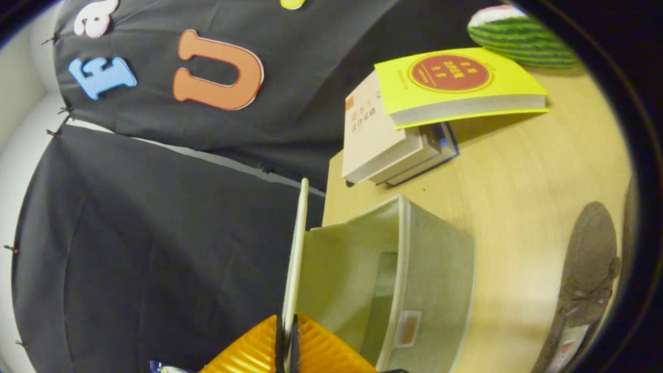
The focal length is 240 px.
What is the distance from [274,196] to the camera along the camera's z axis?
101.4 cm

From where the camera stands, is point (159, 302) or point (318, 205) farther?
point (318, 205)

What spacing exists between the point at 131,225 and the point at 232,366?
99.7 cm

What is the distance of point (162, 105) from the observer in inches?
27.33

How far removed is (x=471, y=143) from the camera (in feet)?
1.169

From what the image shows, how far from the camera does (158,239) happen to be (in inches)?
29.18

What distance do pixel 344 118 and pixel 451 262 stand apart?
23.97 inches

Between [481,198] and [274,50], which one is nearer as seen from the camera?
[481,198]

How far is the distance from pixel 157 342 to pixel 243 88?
1.171m

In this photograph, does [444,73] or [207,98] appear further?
[207,98]

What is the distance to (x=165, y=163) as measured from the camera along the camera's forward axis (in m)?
0.838

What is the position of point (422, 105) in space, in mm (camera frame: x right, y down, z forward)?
(131, -131, 296)

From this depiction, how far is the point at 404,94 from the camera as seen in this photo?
31.9 cm

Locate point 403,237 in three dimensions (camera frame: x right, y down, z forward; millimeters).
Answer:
(63, 47, 191)

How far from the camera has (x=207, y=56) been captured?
0.522 meters

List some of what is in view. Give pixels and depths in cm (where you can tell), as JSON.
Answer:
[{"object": "dark shoe", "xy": [585, 280]}, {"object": "watermelon", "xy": [519, 34]}, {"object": "storage box", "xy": [430, 280], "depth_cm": 19.3}, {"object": "light wooden bench", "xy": [526, 192]}]

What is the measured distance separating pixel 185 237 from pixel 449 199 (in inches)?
36.25

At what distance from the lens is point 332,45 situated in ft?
1.623
